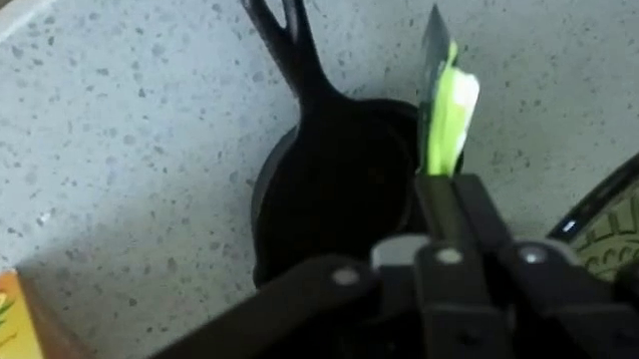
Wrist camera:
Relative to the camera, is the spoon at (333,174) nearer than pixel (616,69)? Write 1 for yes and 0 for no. 1
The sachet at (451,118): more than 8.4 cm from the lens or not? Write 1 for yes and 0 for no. 1
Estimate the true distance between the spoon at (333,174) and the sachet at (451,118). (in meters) 0.107 m.
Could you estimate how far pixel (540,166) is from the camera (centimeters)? 36.2 cm.
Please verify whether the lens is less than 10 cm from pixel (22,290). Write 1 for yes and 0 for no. 0
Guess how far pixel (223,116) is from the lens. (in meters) 0.268 m.
